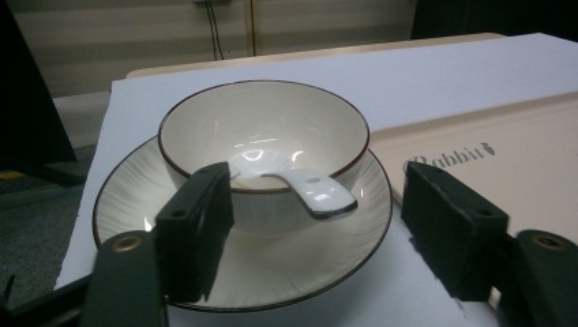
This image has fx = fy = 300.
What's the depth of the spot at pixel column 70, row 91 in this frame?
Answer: Close to 1.272 m.
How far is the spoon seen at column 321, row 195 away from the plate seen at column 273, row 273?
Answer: About 0.087 m, straight-line.
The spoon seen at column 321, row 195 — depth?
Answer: I'd say 0.092 m.
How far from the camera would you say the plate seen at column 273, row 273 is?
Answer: Around 0.161 m.
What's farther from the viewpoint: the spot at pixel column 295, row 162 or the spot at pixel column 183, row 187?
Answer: The spot at pixel column 295, row 162, it's more distant.
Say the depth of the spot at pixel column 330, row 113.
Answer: Its depth is about 0.198 m.
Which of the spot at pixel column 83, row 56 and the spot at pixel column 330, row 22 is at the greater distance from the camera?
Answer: Looks like the spot at pixel column 330, row 22.
